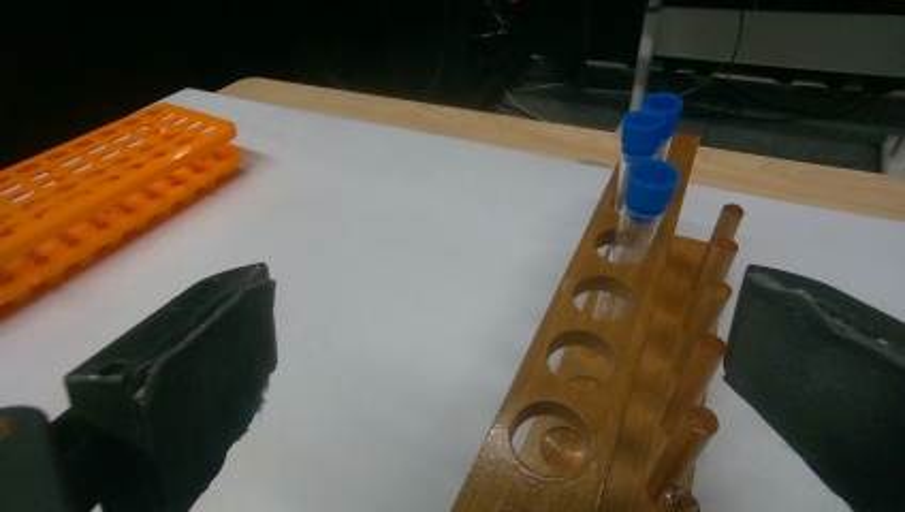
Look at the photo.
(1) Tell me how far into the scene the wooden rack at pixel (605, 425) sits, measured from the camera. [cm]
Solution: The camera is separated from the wooden rack at pixel (605, 425) by 13.5 centimetres.
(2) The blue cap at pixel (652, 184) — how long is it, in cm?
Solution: The maximum extent of the blue cap at pixel (652, 184) is roughly 2.0 centimetres.
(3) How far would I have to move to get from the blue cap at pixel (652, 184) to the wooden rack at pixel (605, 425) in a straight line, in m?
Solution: The vector from the blue cap at pixel (652, 184) to the wooden rack at pixel (605, 425) has a length of 0.080 metres.
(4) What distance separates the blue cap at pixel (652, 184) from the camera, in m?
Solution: The blue cap at pixel (652, 184) lies at roughly 0.156 metres from the camera.
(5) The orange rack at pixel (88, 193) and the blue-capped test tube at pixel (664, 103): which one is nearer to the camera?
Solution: Checking the orange rack at pixel (88, 193) against the blue-capped test tube at pixel (664, 103), the one with less depth is the blue-capped test tube.
